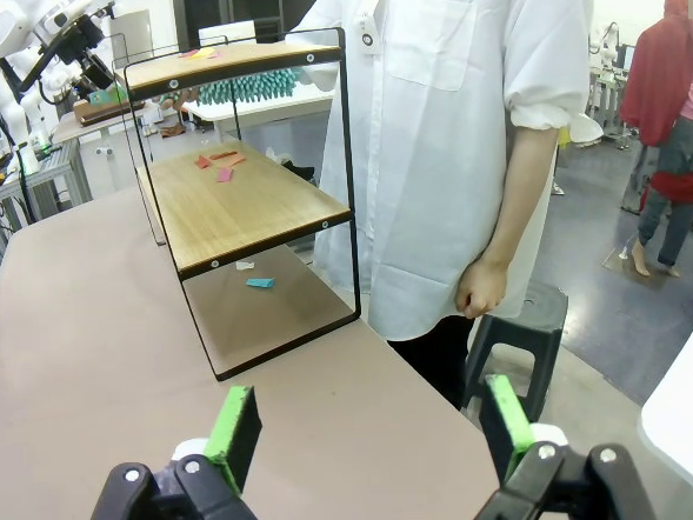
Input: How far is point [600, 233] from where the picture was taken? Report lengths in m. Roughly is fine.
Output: 2.25 metres
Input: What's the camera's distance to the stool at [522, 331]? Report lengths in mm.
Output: 1176 millimetres
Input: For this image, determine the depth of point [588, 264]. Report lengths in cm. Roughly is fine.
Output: 200 centimetres
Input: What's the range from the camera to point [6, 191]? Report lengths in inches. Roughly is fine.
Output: 68 inches
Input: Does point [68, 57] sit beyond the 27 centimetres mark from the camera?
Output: yes
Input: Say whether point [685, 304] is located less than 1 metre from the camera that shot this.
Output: no
